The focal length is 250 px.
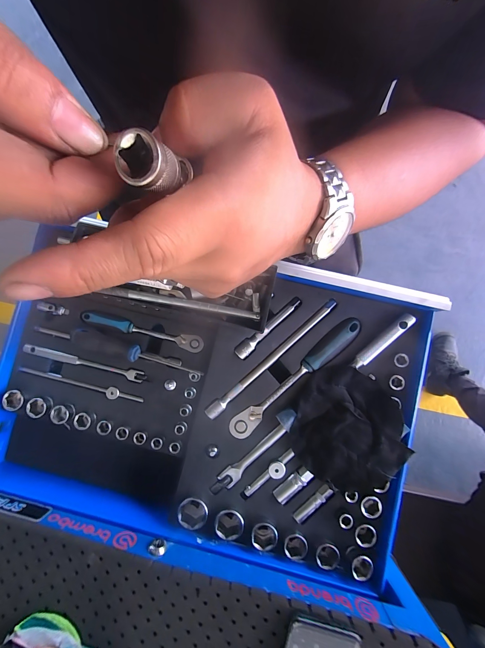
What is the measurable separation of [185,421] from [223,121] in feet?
1.161

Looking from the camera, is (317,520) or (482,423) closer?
(317,520)

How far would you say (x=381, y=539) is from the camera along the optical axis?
33.3 centimetres

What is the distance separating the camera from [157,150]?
8.5 centimetres

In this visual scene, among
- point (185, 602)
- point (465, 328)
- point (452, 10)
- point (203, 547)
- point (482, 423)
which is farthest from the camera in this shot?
point (465, 328)

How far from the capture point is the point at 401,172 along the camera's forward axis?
190mm

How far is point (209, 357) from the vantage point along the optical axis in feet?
1.224

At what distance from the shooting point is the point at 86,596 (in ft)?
0.908

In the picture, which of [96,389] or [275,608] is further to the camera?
[96,389]

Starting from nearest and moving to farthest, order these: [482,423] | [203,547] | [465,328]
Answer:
[203,547] < [482,423] < [465,328]

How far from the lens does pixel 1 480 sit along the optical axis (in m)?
0.379

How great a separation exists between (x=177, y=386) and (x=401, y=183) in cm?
34.6

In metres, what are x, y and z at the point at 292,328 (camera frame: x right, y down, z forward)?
(0.074, 0.007, 0.377)

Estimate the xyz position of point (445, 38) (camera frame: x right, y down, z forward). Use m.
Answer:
(0.130, -0.184, 0.163)

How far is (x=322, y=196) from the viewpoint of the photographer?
0.511 ft

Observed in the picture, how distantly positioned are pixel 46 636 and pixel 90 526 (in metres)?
0.094

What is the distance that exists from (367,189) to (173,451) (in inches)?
14.65

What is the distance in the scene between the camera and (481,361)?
1.209m

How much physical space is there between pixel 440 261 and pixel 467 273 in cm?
13.4

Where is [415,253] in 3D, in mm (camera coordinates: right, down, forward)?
(862, -352, 1264)

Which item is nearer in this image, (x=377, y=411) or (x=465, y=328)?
(x=377, y=411)

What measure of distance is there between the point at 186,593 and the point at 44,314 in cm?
40.7

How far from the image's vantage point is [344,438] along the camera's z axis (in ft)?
1.120
